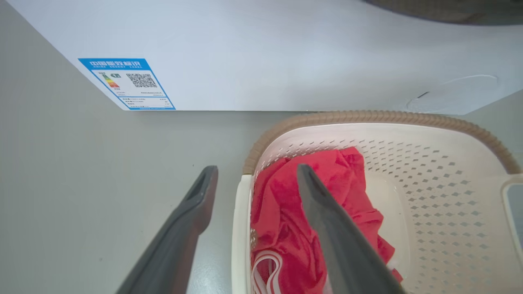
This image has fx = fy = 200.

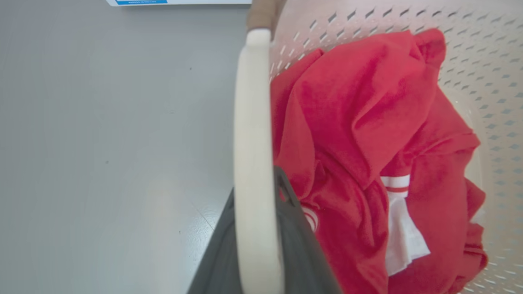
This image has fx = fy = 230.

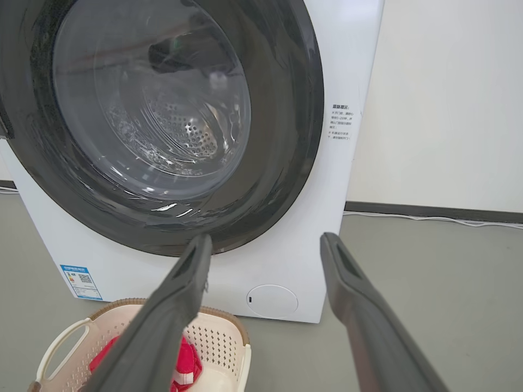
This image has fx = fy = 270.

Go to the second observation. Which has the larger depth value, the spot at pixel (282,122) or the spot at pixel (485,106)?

The spot at pixel (485,106)

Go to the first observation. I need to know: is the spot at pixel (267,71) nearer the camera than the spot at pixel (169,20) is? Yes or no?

No

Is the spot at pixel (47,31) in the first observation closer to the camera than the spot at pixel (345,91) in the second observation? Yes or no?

No

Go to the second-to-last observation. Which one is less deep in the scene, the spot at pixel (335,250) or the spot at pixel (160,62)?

The spot at pixel (335,250)

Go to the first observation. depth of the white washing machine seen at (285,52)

20.1 centimetres

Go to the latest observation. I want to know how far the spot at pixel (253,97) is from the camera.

34.2 centimetres

